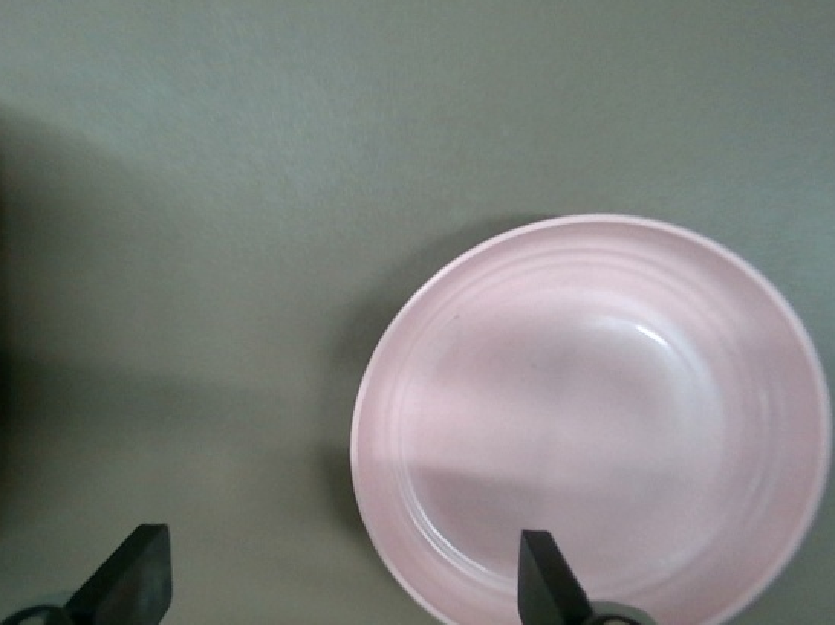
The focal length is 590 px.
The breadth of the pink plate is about 20.2 cm.
